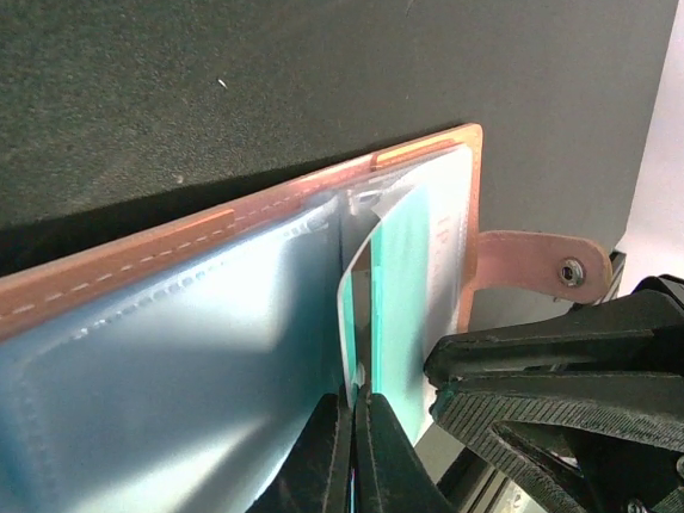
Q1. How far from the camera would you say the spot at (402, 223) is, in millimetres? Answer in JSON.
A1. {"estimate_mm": 108}

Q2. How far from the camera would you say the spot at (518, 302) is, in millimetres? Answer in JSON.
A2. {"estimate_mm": 242}

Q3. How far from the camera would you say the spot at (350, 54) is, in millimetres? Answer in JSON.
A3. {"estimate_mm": 94}

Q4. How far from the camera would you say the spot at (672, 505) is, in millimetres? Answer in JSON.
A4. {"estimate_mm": 124}

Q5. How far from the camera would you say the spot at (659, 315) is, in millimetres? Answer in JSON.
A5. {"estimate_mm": 141}

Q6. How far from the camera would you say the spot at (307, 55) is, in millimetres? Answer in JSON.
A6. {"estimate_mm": 85}

